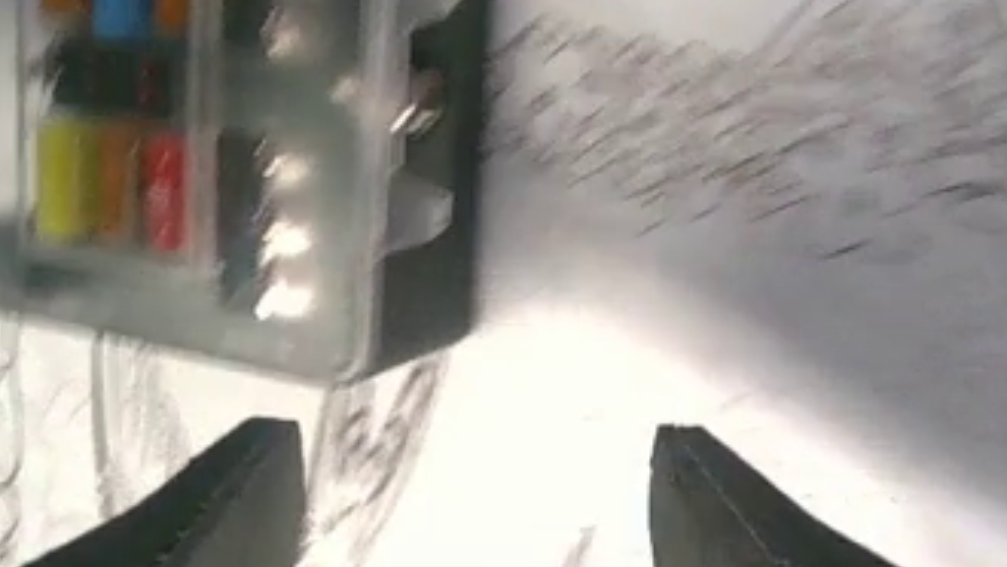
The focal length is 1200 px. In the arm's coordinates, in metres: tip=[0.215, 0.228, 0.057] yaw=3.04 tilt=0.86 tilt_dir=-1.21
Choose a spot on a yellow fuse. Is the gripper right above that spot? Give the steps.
Yellow fuse: at (65, 144)
Spot straight below the gripper: (611, 378)
Error right in the picture ~ -0.080 m
Error up in the picture ~ 0.038 m
Picture right, in the arm's axes = (cos(yaw), sin(yaw)) = (cos(3.04), sin(3.04)) = (-0.995, 0.101)
Picture up, in the arm's axes = (-sin(yaw), cos(yaw)) = (-0.101, -0.995)
Move = error right * picture right + error up * picture up = -0.080 * (-0.995, 0.101) + 0.038 * (-0.101, -0.995) = (0.076, -0.046) m
New position = tip + move = (0.215, 0.228) + (0.076, -0.046) = (0.291, 0.182) m
Length of the move = sqrt(0.076**2 + (-0.046)**2) = 0.089 m
Lined up (within 0.02 m)? 0.089 >= 0.02, so no
